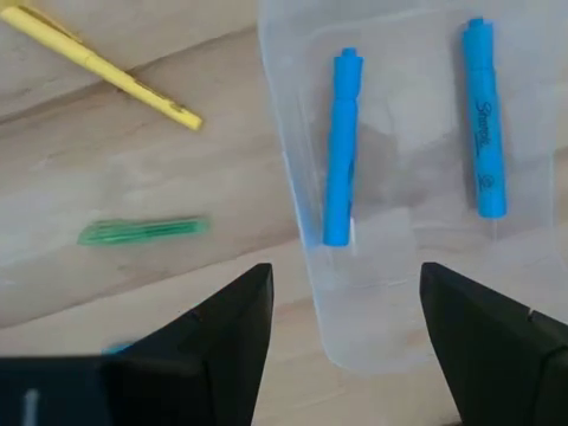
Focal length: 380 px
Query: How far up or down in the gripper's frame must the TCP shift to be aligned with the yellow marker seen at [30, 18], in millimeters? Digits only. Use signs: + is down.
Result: -89
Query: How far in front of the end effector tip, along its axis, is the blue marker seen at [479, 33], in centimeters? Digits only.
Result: 14.4
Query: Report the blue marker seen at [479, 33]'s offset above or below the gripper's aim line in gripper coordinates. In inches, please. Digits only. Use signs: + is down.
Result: -3.1
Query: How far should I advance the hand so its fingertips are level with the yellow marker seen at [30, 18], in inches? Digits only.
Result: 5.9
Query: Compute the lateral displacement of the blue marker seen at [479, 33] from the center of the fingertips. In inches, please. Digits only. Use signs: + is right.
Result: +3.3
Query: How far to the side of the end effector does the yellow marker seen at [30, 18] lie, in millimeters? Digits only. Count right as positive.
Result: -177
